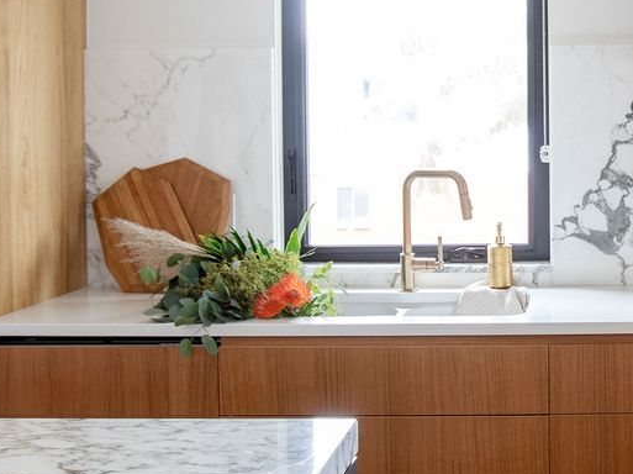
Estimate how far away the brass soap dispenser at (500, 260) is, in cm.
282.0
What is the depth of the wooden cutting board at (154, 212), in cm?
291.6
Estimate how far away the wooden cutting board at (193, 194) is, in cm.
293.4
